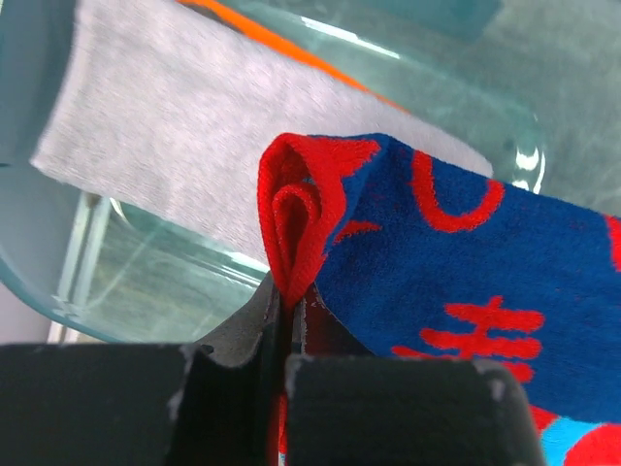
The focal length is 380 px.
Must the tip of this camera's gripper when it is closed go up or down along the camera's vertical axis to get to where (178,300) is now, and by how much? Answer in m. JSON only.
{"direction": "down", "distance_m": 0.034}

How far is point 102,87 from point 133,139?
0.034m

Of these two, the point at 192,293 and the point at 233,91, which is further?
the point at 192,293

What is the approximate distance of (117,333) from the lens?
31.5 cm

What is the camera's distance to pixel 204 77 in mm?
223

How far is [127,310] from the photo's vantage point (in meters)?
0.309

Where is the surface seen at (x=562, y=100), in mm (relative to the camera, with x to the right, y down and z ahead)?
(169, -90, 250)

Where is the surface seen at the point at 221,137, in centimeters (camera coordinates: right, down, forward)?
(-5.3, -5.9, 23.0)

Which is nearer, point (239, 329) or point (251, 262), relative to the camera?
point (239, 329)

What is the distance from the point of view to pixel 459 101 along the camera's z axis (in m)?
0.255

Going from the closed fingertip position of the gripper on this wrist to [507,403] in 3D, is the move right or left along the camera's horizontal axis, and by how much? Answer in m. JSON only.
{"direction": "right", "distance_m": 0.022}

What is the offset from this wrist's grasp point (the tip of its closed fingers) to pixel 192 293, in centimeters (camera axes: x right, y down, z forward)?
(-8.7, 2.9, 15.2)

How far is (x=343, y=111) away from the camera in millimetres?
221

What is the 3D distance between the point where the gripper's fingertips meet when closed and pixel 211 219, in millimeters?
113

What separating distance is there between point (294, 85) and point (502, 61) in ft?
0.464

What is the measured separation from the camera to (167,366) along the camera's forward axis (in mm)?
33

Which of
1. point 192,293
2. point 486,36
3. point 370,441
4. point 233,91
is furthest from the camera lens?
point 192,293

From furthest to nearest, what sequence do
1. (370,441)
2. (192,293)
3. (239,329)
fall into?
(192,293) → (239,329) → (370,441)

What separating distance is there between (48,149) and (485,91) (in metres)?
0.278

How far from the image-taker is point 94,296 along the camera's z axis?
30.9cm

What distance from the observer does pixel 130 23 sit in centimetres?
21.4

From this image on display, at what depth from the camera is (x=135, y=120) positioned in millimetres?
234

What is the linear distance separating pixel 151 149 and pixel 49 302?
10.9 centimetres

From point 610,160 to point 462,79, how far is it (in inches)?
4.57

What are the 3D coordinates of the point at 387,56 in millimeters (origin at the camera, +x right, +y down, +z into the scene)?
(53, -120, 253)

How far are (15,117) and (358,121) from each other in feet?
0.642

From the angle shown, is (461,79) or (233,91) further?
(461,79)
